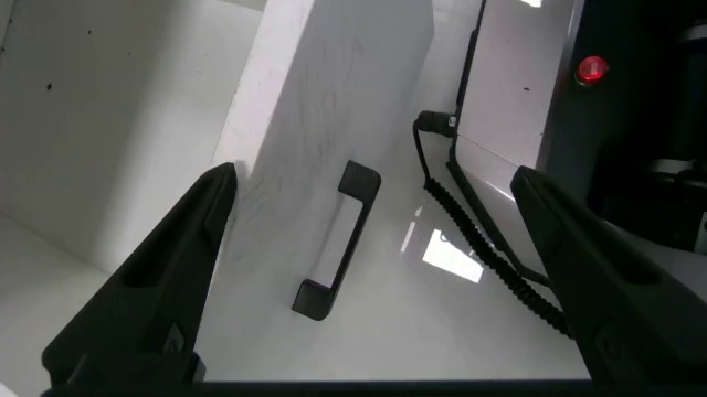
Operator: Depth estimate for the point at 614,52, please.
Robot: 0.366 m
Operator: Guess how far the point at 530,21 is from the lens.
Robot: 0.378 m
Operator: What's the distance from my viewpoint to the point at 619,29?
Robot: 0.367 m
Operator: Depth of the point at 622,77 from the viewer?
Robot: 0.366 m
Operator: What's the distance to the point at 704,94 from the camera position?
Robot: 0.351 m
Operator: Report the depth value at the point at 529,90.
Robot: 0.377 m
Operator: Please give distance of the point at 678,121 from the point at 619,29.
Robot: 0.112 m
